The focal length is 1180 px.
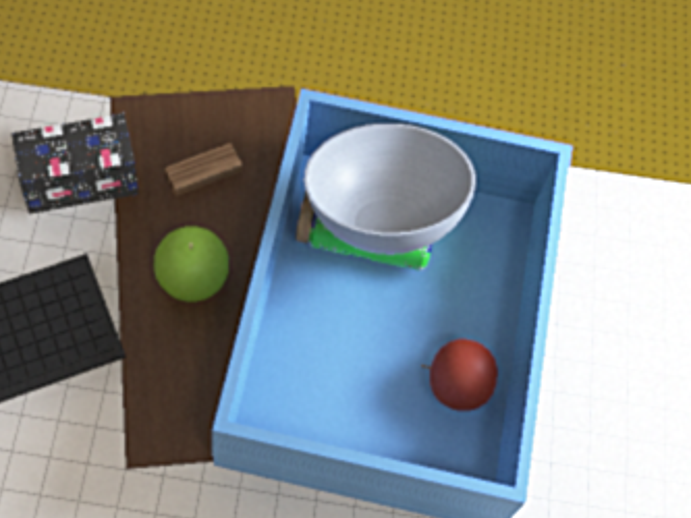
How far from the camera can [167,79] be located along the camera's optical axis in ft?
8.095

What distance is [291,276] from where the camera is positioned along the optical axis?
51.99 inches

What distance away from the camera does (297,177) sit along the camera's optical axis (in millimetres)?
1378

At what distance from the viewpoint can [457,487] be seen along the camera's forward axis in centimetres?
111.6

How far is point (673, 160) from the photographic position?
2.495 m

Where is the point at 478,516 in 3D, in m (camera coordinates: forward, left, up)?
(1.186, -0.131, -0.256)

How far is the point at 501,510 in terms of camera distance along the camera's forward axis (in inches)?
45.34

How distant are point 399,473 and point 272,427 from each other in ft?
0.596

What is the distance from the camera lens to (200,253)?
1.244 meters

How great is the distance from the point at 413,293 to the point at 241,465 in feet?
0.922

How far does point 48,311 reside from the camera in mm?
1259

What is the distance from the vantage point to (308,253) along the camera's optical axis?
52.56 inches

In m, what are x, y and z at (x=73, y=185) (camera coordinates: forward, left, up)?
(1.294, 0.302, 0.082)

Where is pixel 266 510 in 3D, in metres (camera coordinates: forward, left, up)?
(1.206, 0.081, -0.257)

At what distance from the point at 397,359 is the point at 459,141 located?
24.9 centimetres
